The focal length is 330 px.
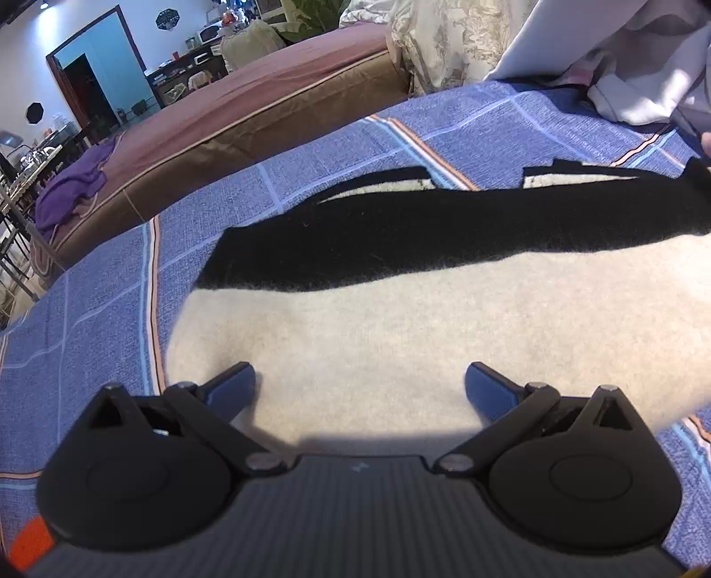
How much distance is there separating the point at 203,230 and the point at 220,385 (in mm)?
250

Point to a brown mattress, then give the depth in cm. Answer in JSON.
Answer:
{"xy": [249, 111], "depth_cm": 66.7}

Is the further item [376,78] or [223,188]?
[376,78]

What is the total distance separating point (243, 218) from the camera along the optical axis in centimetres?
31.4

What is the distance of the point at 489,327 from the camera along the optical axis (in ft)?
0.503

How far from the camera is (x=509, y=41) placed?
537 mm

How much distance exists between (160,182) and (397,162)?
0.582m

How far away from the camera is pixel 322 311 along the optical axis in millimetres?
202

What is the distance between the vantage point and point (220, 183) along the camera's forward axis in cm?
36.8

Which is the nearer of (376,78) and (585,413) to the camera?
(585,413)

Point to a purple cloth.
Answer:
(71, 187)

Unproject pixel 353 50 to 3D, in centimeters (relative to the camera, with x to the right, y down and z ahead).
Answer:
(-1.3, -65.8, 75.2)

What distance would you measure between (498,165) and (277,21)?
7.978 ft

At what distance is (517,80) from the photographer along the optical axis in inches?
14.75

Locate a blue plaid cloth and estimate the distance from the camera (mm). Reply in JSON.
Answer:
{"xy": [98, 338], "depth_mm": 252}

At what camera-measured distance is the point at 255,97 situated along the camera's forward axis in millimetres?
680

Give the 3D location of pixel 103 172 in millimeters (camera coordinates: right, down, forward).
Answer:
(-650, -291, 619)

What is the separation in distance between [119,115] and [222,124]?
437.9 centimetres

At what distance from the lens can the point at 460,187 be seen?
0.278 meters

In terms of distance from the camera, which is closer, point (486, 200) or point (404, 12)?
point (486, 200)
